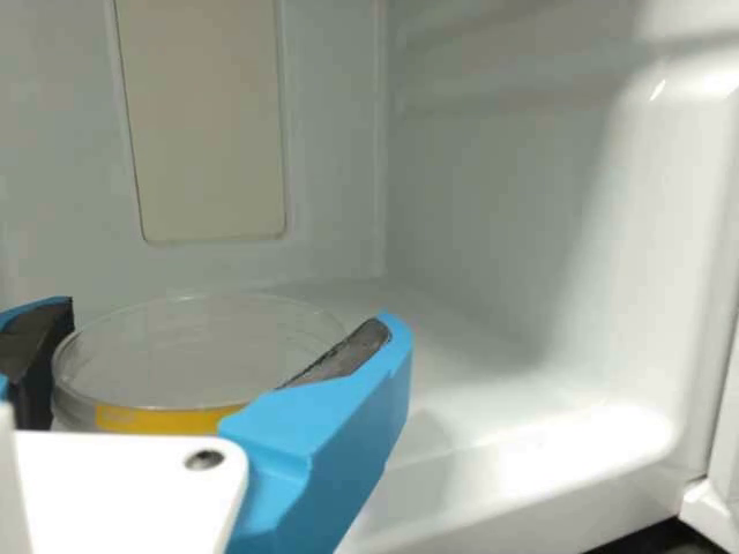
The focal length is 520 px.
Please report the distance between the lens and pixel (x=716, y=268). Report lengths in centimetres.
It's about 18.1 cm away.
